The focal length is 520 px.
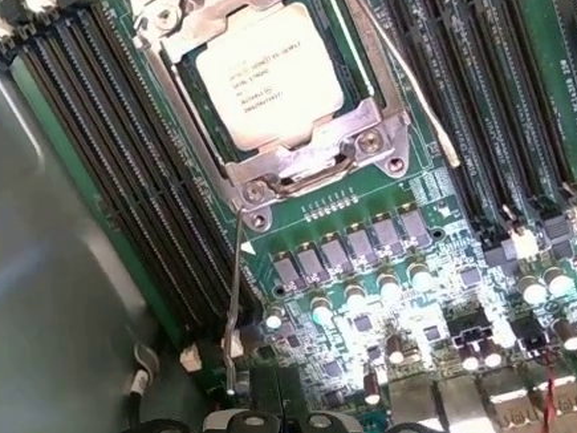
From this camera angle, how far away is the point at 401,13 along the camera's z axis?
177mm

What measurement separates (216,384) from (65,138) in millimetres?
129

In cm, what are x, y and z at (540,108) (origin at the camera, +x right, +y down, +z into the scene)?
(8.3, -3.6, 18.4)

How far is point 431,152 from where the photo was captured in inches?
7.66

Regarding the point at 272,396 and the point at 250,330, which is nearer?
the point at 272,396

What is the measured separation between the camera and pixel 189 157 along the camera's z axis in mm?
203

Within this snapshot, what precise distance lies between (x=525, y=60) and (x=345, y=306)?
110 mm

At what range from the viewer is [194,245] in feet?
0.697

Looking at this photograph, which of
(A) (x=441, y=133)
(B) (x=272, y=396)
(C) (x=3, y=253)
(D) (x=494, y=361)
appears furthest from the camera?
(D) (x=494, y=361)

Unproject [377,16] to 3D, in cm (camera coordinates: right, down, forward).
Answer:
(2.9, -6.6, 17.8)

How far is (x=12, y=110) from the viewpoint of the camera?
0.194 meters

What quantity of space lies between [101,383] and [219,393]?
0.070 meters

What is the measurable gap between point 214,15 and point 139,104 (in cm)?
4.3

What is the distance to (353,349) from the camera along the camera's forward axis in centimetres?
22.7

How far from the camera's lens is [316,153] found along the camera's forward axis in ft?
0.622

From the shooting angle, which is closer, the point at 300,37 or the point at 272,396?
the point at 272,396

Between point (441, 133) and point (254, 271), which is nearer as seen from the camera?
point (441, 133)

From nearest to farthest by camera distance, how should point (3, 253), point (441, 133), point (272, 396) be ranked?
1. point (272, 396)
2. point (3, 253)
3. point (441, 133)

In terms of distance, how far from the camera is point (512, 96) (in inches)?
7.23

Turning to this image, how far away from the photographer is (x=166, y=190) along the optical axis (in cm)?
20.3

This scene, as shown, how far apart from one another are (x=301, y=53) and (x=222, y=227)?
0.245 feet

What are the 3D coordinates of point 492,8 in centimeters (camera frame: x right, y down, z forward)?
(6.4, -6.6, 17.4)

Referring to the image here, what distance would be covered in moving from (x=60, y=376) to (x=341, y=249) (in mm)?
112
